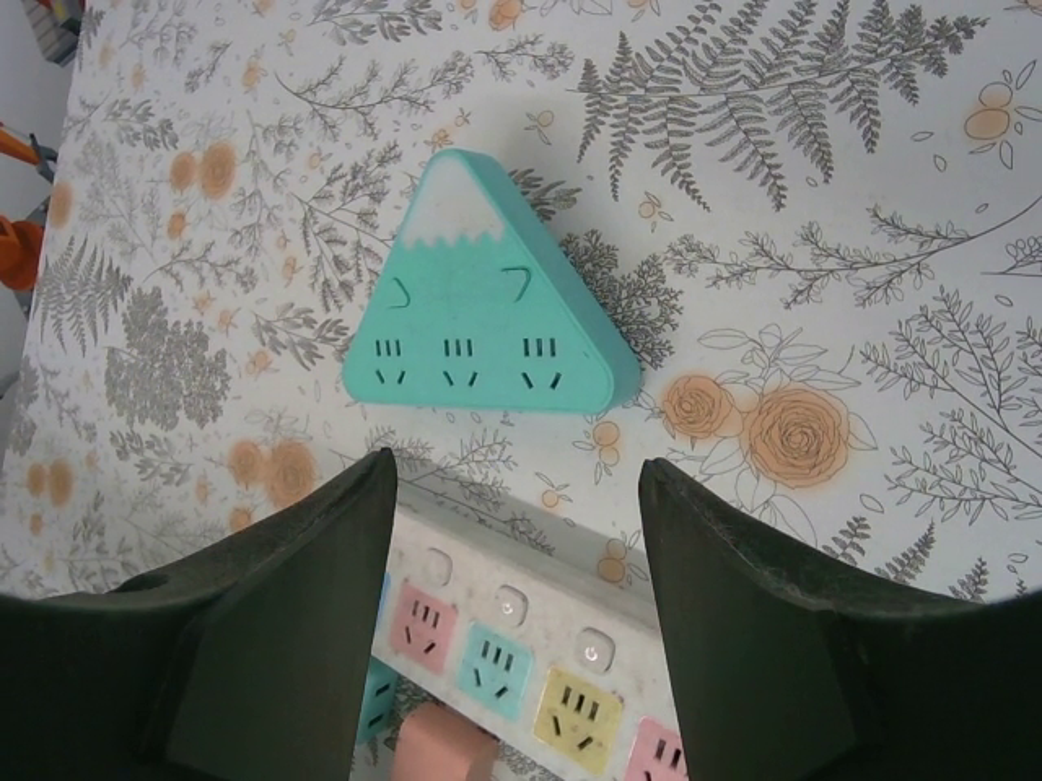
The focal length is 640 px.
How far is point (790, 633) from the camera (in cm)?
6.5
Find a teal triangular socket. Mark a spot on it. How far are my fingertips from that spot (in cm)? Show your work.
Where the fingertips would meet: at (516, 470), depth ≈ 14.9 cm
Teal triangular socket: at (482, 321), depth ≈ 28.3 cm
Forward = object depth - fingertip depth = 28.3 - 14.9 = 13.4 cm
Right of the fingertips ≈ -1.7 cm
Down from the fingertips ≈ -4.8 cm
Distance = sqrt(forward^2 + right^2 + down^2) = sqrt(13.4^2 + (-1.7)^2 + (-4.8)^2) = 14.3 cm
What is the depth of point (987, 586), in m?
0.22
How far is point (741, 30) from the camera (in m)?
0.27
